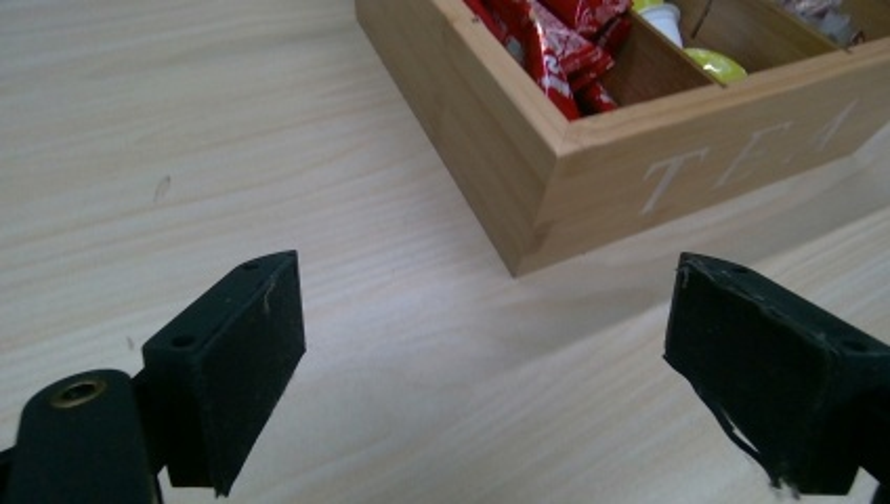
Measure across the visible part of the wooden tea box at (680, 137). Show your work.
Actual span ~ 24.2 cm
Endpoints: (429, 137), (870, 137)
Span in pixels = 870 - 429 = 441 px
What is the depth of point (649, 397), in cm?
17.6
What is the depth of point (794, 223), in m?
0.232
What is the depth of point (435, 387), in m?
0.173
